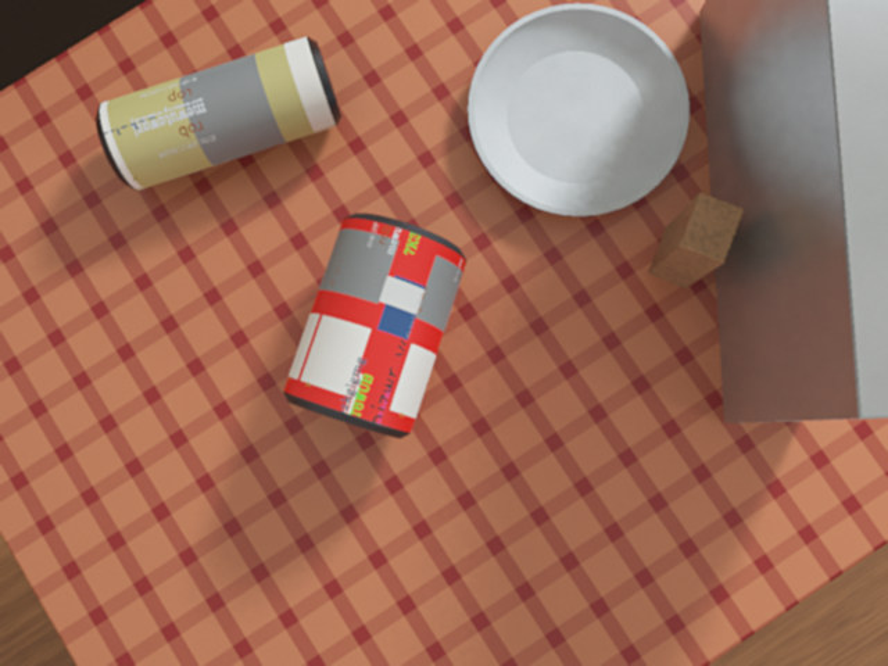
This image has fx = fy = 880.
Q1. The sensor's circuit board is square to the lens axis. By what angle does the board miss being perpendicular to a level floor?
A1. 83°

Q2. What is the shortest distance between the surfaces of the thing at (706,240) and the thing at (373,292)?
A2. 0.109 m

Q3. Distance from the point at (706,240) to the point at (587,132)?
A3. 0.125 m

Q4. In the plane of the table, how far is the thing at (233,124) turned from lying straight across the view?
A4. 18°

